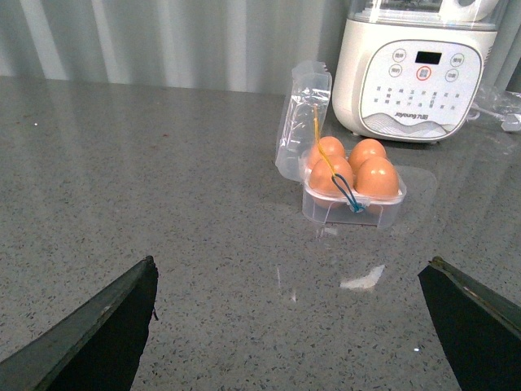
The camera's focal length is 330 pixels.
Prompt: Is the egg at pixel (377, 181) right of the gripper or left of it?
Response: From what I can see, right.

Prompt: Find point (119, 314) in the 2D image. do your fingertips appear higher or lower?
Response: In the 2D image, the fingertips appear higher than point (119, 314).

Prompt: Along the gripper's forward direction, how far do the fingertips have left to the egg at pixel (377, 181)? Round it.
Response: 0.20 m.

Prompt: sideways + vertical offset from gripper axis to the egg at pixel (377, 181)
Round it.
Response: The gripper should go 0.10 m to the right and 0.07 m down.

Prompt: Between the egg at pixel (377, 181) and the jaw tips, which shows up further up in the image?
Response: In the image, the egg at pixel (377, 181) appears further up.

